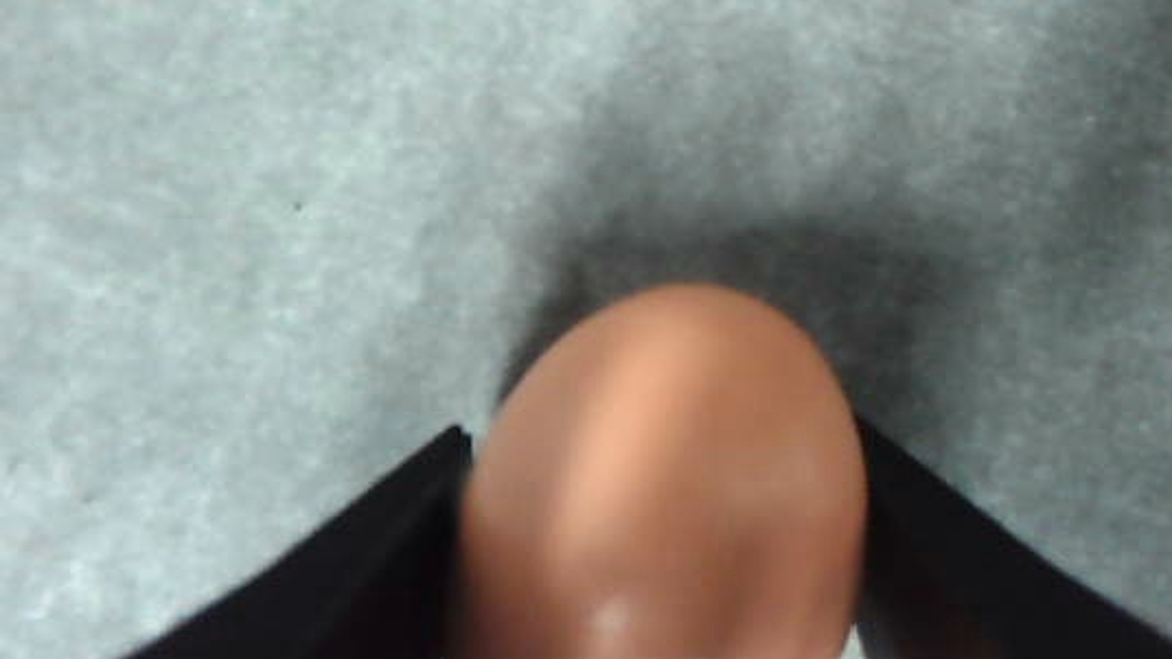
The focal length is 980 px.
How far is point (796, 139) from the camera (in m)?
0.123
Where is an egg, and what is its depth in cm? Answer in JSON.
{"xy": [662, 548], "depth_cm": 8.4}
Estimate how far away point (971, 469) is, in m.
0.122
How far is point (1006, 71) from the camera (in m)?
0.119
